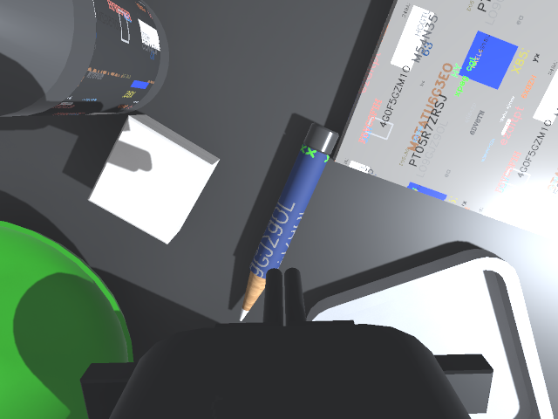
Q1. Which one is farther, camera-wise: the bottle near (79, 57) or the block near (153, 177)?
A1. The block.

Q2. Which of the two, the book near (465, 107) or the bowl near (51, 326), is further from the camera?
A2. The bowl.

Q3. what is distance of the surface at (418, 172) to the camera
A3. 20.8 centimetres.

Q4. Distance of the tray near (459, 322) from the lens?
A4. 24.1 centimetres.

